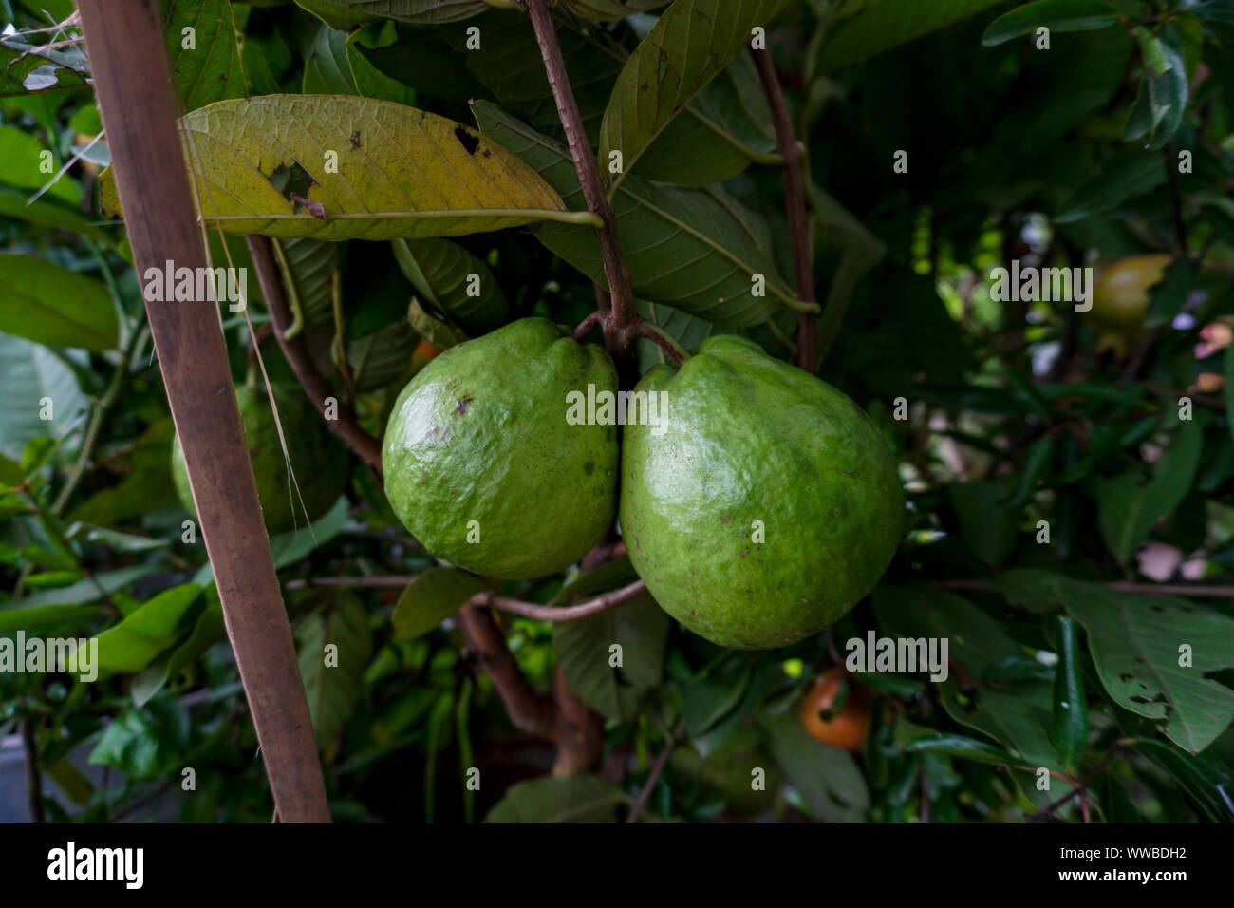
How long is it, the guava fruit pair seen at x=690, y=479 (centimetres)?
14.4
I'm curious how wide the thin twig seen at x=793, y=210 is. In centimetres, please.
0.7
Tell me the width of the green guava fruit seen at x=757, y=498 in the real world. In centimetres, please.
8.2
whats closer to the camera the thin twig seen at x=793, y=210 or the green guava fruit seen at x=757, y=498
green guava fruit
